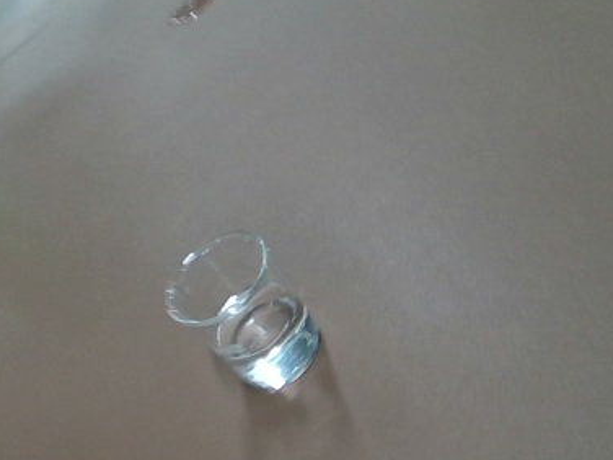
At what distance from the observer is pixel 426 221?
0.319 meters

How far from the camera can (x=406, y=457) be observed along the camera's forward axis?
24.0 centimetres

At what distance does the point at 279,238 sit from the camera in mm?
361

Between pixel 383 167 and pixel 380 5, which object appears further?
pixel 380 5

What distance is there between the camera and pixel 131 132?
21.72 inches

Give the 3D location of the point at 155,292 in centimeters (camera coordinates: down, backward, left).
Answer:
(3.9, -37.9, 9.3)

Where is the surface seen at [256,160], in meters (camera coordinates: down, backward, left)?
(-0.046, -0.426, 0.034)

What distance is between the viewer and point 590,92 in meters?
0.328

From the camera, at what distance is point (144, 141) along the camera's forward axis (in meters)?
0.529

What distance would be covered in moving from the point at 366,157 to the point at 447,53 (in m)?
0.091

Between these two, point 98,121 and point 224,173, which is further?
point 98,121

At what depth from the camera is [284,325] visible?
29.0 cm

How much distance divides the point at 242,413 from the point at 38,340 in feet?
0.622

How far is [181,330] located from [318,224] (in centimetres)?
9.6

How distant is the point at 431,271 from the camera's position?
0.296 m

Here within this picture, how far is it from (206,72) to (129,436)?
35.1 cm

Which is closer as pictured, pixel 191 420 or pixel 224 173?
pixel 191 420
